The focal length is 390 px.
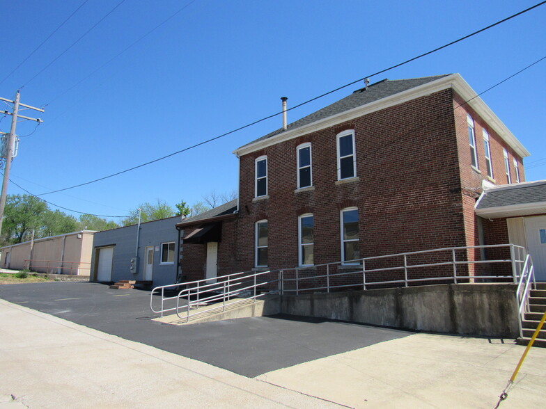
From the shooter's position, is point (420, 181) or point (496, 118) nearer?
point (420, 181)

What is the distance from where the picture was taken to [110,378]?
5.91 metres

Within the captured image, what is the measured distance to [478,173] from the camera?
42.8 feet

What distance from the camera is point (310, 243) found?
15.0 metres

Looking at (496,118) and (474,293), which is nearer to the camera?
(474,293)

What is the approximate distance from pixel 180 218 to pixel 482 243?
15.0 metres

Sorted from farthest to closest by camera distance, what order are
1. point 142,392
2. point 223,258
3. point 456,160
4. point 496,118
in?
point 223,258 → point 496,118 → point 456,160 → point 142,392

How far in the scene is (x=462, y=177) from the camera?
11.5 metres

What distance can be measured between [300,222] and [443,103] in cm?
661

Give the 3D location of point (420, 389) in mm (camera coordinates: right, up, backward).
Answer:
(2066, -2581, -5484)

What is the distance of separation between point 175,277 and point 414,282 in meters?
13.1

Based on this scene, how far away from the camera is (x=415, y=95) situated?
1263 centimetres

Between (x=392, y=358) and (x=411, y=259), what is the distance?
17.2ft

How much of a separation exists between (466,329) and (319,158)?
26.1ft

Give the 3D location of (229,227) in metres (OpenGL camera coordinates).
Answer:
(-2.03, -1.06, -18.34)

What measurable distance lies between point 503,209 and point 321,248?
19.5 feet

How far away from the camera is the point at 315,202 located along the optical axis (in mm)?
14906

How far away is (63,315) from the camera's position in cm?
1235

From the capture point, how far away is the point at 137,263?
2408 centimetres

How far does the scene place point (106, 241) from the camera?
28344mm

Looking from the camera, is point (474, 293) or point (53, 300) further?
point (53, 300)

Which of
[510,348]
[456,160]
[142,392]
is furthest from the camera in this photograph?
[456,160]

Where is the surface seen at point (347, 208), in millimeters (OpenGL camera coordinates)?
(2664, -136, -13984)
